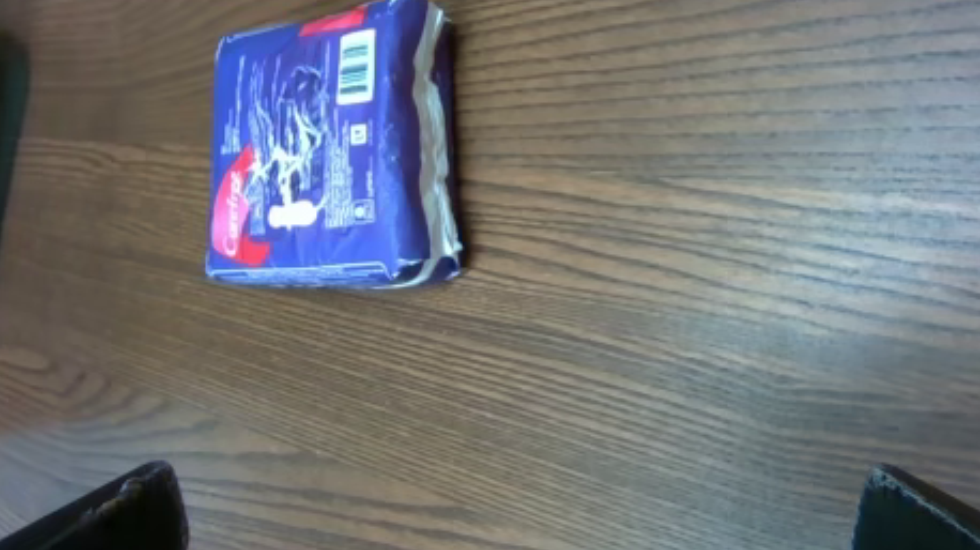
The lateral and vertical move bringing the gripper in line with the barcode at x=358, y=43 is 7 cm left and 3 cm up.
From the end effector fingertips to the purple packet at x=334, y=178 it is 24 cm.
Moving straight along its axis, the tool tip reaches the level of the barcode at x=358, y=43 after 24 cm.
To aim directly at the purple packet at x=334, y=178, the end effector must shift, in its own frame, down.
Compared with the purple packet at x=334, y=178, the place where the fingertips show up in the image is lower.
